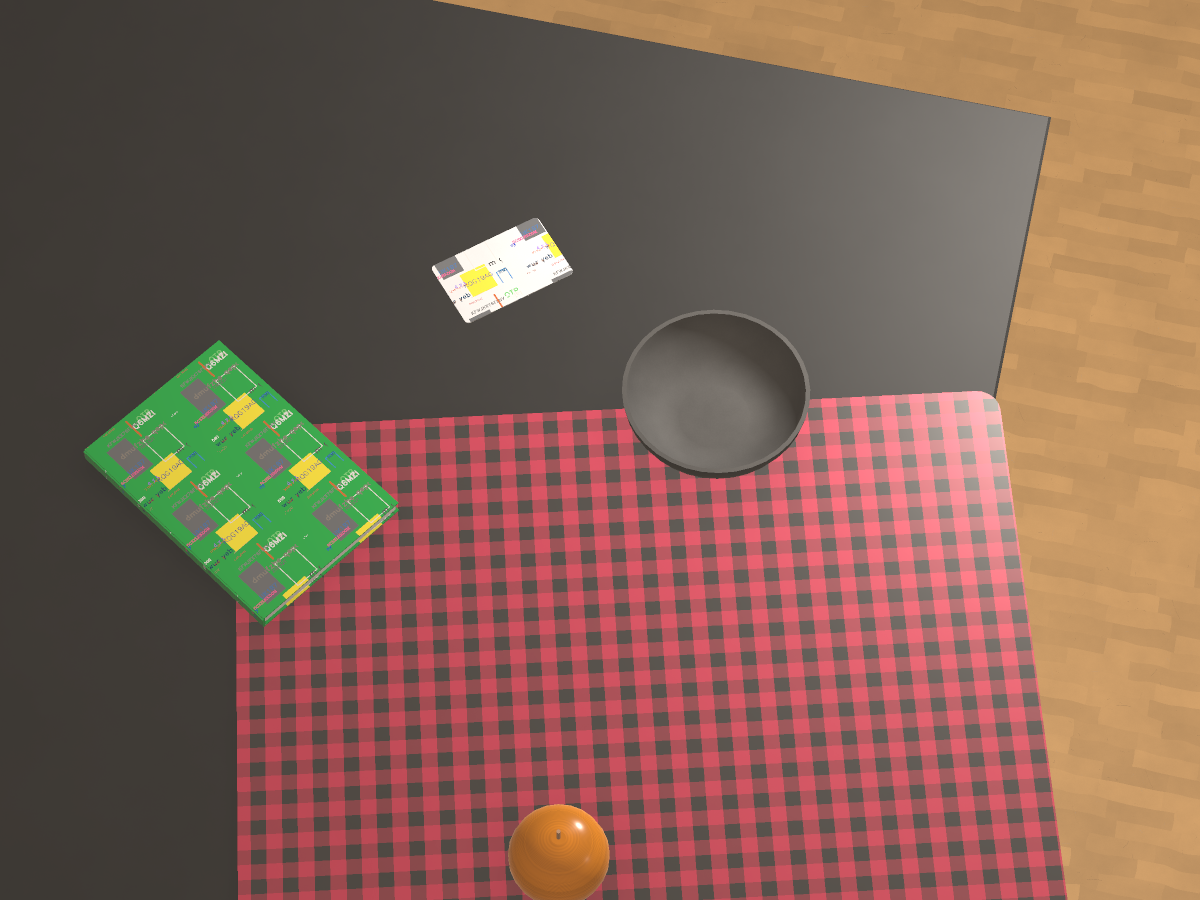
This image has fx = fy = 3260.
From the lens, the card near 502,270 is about 2.3m away.
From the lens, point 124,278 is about 2.3m away.
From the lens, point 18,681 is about 2.1m away.
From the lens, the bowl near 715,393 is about 2.2m away.
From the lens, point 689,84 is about 2.4m away.
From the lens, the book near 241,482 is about 2.2m away.
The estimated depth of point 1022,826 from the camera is 2.1m.
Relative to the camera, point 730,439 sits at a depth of 2.2m.
